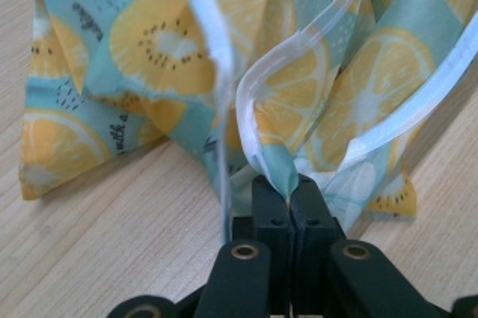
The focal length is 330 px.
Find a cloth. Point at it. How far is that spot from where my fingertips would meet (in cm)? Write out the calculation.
Where the fingertips would meet: pixel (275, 202), depth ≈ 11.4 cm
Cloth: pixel (124, 68), depth ≈ 12.1 cm
Forward = object depth − fingertip depth = 12.1 − 11.4 = 0.7 cm
Right of the fingertips ≈ -5.5 cm
Down from the fingertips ≈ -4.9 cm
Total distance = √(forward² + right² + down²) = √(0.7² + (-5.5)² + (-4.9)²) = 7.4 cm
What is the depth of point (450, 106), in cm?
13.8
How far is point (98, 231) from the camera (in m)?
0.133
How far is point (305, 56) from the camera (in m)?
0.102
